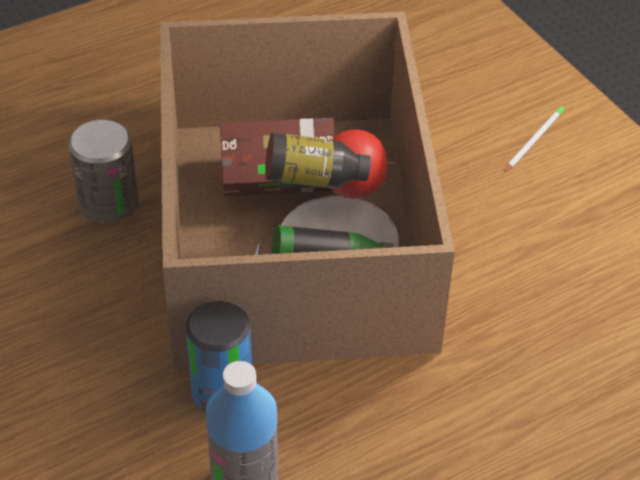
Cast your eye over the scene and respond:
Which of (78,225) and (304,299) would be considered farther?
(78,225)

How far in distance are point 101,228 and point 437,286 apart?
0.447 m

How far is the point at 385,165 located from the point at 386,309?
0.636 ft

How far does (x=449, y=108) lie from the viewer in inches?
70.56

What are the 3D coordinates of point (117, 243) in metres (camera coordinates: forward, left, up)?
(1.618, 0.244, -0.004)

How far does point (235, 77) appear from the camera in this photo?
5.569 ft

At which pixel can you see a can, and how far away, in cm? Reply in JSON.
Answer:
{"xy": [104, 171], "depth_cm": 157.0}

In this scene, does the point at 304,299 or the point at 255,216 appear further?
the point at 255,216

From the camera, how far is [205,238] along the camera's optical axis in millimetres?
1622

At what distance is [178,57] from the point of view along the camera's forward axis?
1.666 metres

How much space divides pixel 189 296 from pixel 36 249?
0.963 ft

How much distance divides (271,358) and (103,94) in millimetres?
507

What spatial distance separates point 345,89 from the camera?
172.8 cm

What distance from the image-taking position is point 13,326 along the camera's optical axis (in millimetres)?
1529

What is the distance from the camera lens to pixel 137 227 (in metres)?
1.636

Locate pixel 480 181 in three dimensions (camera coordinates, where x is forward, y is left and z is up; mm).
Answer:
(1699, -203, 74)

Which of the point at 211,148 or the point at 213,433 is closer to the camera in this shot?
the point at 213,433

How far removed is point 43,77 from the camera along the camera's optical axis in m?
1.822
